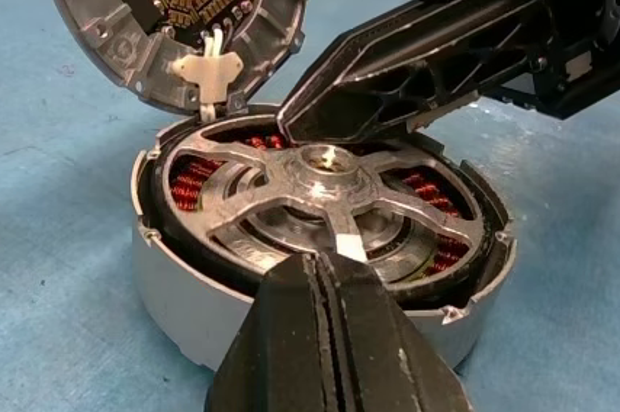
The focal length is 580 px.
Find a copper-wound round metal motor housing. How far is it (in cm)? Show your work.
Pixel: (233, 199)
Edges: (134, 237), (510, 235)
Apparent size = sqrt((510 - 134)^2 + (237 - 235)^2) = 376 px
Physical size: about 8.5 cm
Distance = focal length * physical size / apparent size = 580 * 8.5 / 376 = 13.1 cm
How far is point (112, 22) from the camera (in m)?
0.143
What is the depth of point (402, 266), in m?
0.123
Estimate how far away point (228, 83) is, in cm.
17.2
